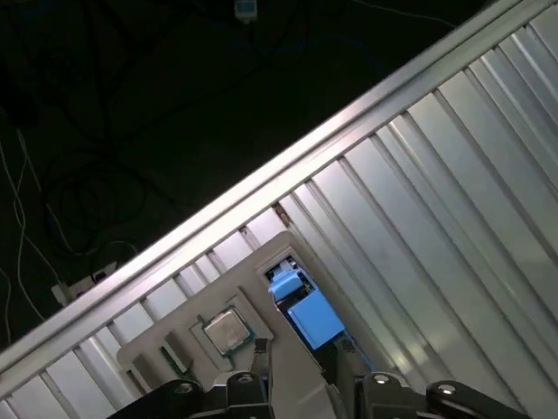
**Question:** I need to know which is nearer the camera, point x=412, y=154 or point x=344, y=48.
**Answer:** point x=412, y=154

**Question:** I need to know which of point x=134, y=225 and point x=338, y=186 is farther from the camera.
**Answer:** point x=134, y=225

**Question:** dist point x=214, y=142 to point x=61, y=171? No need to be exact.
**Answer:** 51 cm

**Question:** Estimate the distance between the camera and point x=214, y=142. No need to be exact.
**Answer:** 119 cm

